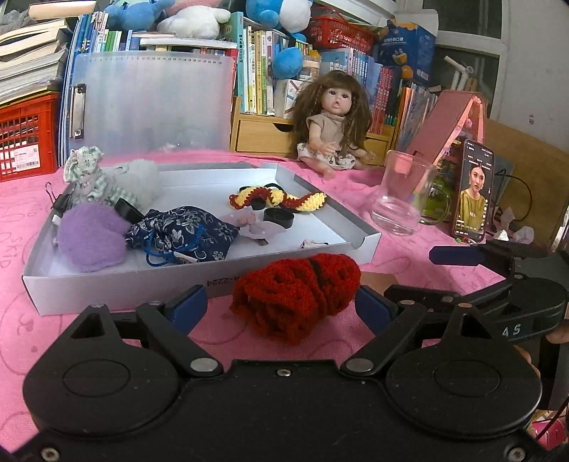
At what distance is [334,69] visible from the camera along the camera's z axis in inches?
23.09

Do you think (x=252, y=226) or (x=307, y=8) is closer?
(x=252, y=226)

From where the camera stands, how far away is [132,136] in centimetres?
41.5

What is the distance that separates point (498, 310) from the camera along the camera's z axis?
0.11 metres

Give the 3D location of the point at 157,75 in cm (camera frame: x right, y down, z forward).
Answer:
(-23.5, -27.9, 39.8)

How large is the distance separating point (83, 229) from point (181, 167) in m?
0.20

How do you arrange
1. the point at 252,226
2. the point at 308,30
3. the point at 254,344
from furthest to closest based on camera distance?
the point at 308,30 > the point at 252,226 > the point at 254,344

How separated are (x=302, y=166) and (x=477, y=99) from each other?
0.38 m

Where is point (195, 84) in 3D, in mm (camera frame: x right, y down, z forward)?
(-171, -271, 443)

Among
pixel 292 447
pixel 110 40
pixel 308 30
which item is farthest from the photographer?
pixel 308 30

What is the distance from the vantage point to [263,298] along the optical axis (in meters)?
0.14

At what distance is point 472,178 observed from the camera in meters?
0.35

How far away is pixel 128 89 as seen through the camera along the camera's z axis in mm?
377

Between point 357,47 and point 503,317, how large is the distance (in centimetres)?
78.7

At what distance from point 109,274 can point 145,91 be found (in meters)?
0.41

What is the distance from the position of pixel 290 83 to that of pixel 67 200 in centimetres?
51.7

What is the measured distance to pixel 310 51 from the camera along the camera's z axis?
0.58 meters

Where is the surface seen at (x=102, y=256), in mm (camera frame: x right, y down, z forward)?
(-135, 24, 164)

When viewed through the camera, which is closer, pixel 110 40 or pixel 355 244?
pixel 355 244

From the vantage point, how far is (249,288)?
149 millimetres

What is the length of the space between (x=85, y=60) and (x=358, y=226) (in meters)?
0.52

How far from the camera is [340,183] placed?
0.49 metres

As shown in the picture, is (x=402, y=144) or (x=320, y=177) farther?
(x=402, y=144)
